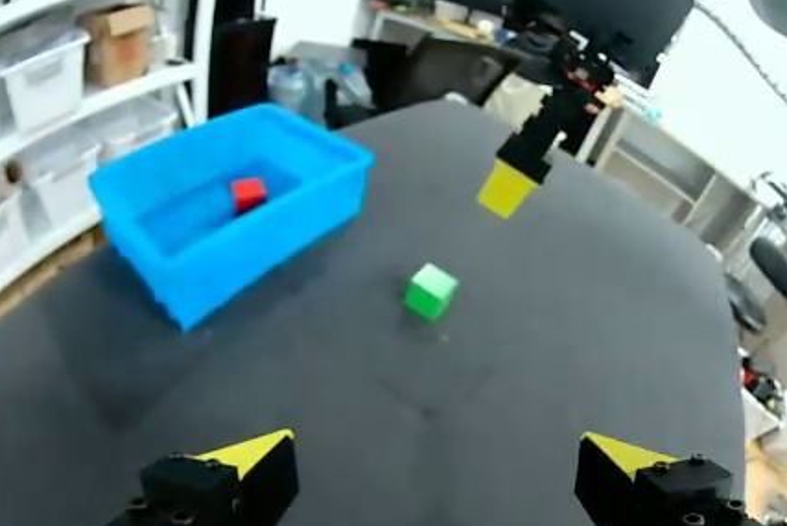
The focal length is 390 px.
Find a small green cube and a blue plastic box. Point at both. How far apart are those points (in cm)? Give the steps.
Small green cube: at (430, 290), depth ≈ 31.1 cm
Blue plastic box: at (164, 198), depth ≈ 31.4 cm
Gap across the image ≈ 28.4 cm
Depth gap = 31.4 − 31.1 = 0.3 cm
Total distance = √(gap across the image² + depth gap²) = √(28.4² + 0.3²) = 28.4 cm
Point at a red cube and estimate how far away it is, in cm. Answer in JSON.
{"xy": [249, 192], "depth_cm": 32.1}
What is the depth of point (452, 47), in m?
0.94
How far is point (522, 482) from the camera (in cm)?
24.7
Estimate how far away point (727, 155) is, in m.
2.08
